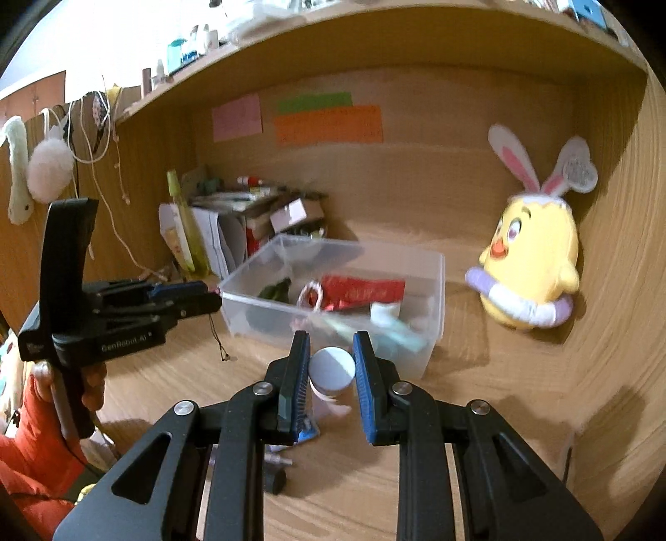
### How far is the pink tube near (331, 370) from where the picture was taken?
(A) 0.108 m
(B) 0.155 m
A

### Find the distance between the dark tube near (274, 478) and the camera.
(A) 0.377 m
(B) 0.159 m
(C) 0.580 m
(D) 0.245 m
B

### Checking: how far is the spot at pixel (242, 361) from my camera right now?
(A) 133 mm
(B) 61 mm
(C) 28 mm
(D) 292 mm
D

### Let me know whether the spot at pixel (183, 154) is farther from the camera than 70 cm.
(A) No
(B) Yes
A

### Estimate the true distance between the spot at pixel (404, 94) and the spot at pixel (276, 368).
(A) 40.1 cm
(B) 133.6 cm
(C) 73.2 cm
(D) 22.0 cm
A

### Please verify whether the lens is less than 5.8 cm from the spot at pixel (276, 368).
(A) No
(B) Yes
A

